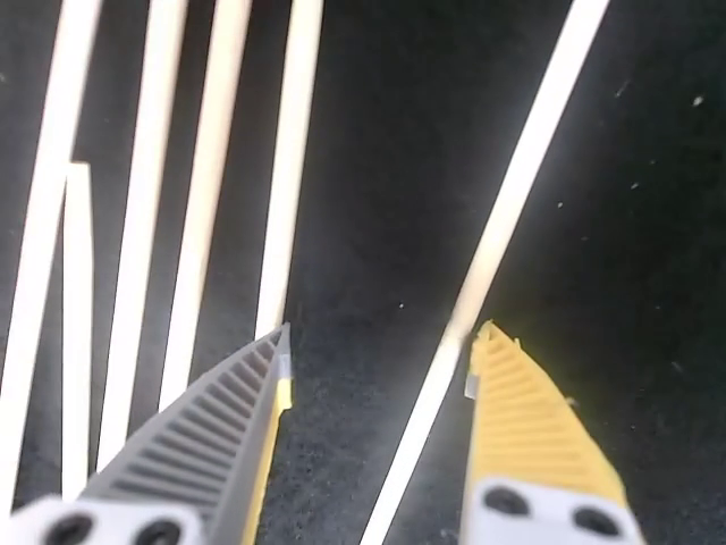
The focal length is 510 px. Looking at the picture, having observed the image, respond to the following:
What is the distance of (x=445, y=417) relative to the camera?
135mm

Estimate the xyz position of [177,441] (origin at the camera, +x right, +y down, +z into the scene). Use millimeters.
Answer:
(-30, 30, 89)

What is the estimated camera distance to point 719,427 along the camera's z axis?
13.3cm

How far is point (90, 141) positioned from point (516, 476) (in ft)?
0.359

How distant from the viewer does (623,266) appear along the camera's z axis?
0.119 meters

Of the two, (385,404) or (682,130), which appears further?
(385,404)

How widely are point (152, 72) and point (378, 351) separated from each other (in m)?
0.082

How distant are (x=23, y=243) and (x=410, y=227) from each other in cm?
9.3

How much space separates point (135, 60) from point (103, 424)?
0.095 metres

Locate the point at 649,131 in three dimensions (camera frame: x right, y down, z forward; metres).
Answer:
(0.063, -0.028, 0.109)

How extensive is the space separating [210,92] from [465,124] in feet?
0.181

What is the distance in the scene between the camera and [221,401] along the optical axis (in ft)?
0.324

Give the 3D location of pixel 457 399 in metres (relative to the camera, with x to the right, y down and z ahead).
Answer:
(0.028, 0.034, 0.133)

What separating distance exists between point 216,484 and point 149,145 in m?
0.074

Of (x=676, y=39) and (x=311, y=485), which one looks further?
(x=311, y=485)

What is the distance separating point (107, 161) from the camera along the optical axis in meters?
0.117

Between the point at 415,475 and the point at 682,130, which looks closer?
the point at 682,130

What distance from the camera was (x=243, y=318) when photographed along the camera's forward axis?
12.8 cm

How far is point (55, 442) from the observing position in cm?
14.6

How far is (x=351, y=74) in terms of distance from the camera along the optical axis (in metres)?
0.109

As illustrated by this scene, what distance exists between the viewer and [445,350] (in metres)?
0.129
